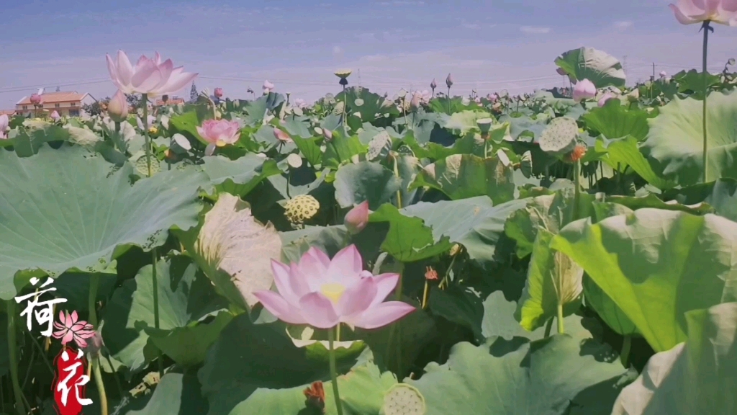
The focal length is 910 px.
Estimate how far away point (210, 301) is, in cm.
187.5
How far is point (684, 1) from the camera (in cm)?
202.1
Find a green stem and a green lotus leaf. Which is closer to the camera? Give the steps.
Green stem: at (706, 86), depth ≈ 216.5 cm
Green lotus leaf: at (522, 379), depth ≈ 144.4 cm
Compare the depths: 144.4 < 216.5
Closer to the camera: green lotus leaf
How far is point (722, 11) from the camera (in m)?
2.006
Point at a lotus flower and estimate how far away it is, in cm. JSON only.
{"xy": [332, 292], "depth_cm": 134.9}
